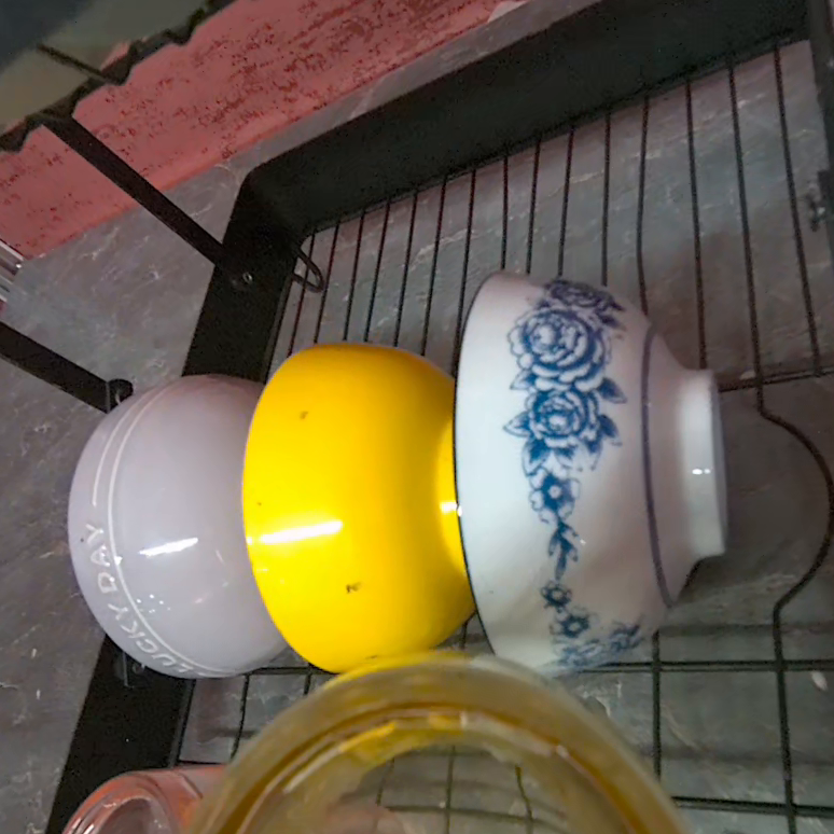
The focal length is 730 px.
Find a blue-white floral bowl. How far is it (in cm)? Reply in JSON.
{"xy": [586, 426], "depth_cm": 17.1}
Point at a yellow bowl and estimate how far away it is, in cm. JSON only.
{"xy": [349, 448], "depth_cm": 21.4}
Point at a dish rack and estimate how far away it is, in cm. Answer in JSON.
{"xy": [636, 156], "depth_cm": 34.1}
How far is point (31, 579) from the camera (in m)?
0.482
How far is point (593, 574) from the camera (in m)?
0.175
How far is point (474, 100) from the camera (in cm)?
33.8
